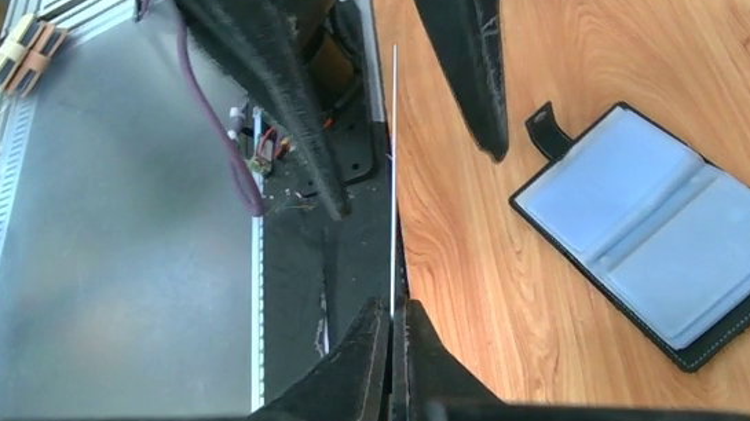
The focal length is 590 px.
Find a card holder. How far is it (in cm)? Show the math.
Pixel: (686, 246)
Endpoints: (591, 280), (706, 160)
Apparent size = sqrt((706 - 591)**2 + (280 - 160)**2) = 166 px
Physical size ~ 10.1 cm
Depth = focal length * physical size / apparent size = 590 * 10.1 / 166 = 35.9 cm
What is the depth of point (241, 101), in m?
0.57
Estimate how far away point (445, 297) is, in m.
0.40
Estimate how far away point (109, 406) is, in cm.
48.9
